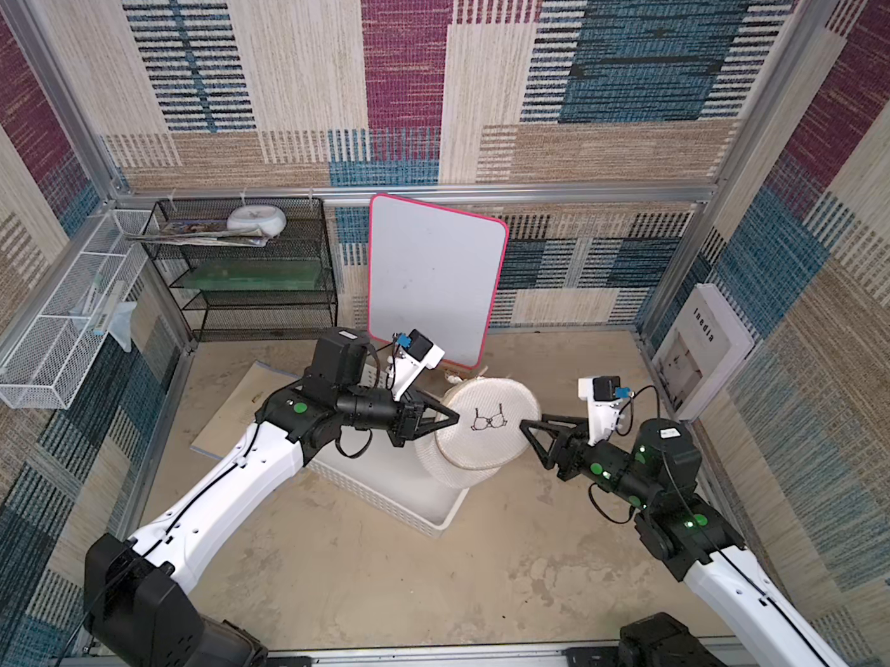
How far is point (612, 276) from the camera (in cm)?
115.2
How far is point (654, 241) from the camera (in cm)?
107.8
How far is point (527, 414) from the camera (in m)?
0.71
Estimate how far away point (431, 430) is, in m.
0.67
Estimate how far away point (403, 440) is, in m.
0.63
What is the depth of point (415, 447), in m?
0.77
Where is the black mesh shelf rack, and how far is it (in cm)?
(239, 274), 101.4 cm
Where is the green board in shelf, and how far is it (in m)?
(205, 275), 1.005 m
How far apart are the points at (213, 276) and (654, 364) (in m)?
1.04
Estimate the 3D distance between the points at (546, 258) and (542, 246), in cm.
3.9
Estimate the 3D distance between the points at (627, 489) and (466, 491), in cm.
31.2
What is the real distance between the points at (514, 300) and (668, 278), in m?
0.35
